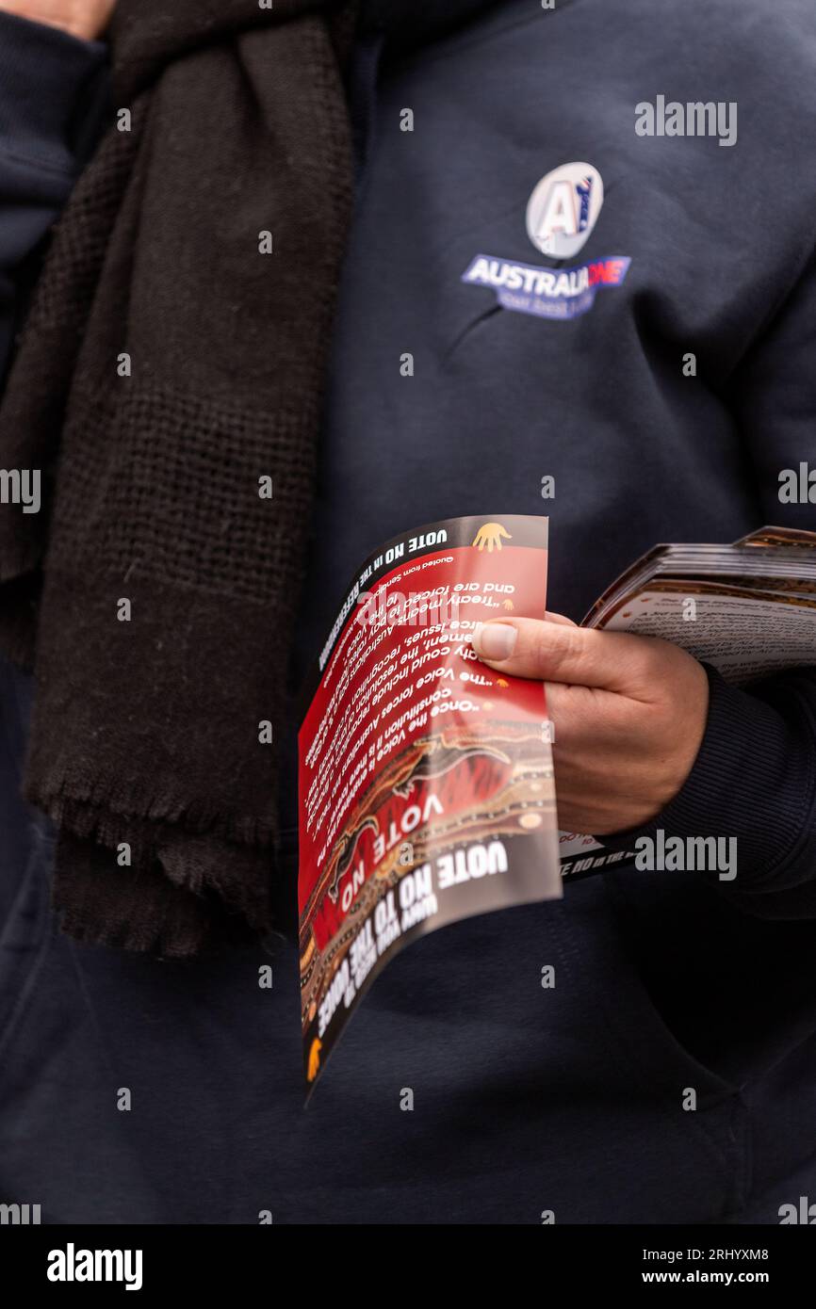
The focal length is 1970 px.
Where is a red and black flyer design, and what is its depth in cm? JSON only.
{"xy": [420, 762], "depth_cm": 68.8}
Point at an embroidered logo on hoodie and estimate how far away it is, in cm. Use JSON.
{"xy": [556, 240], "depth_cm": 87.3}
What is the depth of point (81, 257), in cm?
91.1
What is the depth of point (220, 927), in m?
0.89
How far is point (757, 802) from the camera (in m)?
0.80
